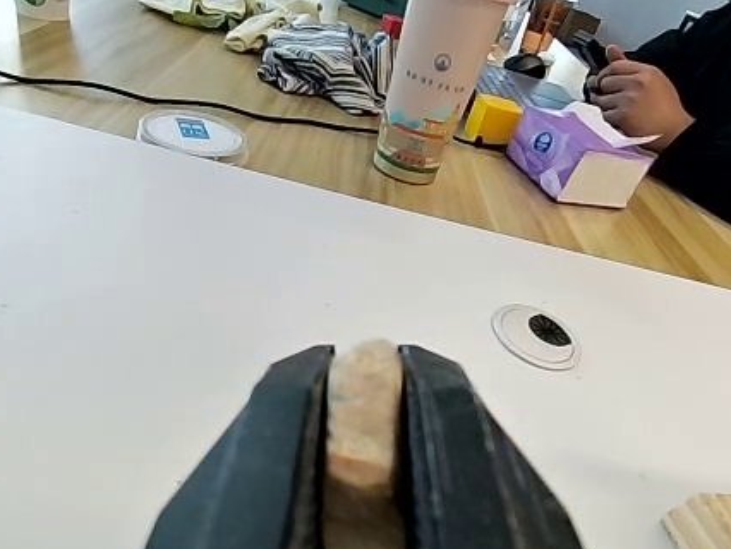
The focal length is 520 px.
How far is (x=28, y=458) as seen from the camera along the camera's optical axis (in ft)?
0.615

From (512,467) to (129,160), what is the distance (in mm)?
370

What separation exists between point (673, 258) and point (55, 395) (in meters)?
0.527

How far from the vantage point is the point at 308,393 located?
0.242ft

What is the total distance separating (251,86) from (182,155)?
0.192 metres

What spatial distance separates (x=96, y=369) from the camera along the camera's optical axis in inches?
8.90

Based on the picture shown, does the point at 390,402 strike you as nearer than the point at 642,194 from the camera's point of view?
Yes

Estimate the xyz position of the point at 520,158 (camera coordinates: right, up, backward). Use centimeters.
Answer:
(17.2, 12.7, -59.2)

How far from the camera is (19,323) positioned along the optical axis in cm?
23.4

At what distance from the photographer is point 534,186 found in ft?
1.863

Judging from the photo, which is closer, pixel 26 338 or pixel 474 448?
pixel 474 448

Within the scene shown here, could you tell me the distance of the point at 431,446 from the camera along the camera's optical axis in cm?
6.4

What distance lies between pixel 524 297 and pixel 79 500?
0.292 metres

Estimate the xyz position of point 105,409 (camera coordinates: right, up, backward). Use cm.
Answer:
(-10.9, -5.7, -21.2)

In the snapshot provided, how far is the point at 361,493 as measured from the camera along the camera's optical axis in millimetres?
68

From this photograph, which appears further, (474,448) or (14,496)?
(14,496)

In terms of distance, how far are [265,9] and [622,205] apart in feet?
1.616

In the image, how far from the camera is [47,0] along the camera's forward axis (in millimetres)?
532

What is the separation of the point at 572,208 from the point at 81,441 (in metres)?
0.493

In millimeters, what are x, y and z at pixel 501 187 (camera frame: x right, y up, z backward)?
(138, 87, -539)

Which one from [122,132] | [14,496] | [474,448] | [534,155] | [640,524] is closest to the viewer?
[474,448]

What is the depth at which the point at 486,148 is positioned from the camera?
61.9cm

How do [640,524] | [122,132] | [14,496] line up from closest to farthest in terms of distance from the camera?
[14,496] < [640,524] < [122,132]
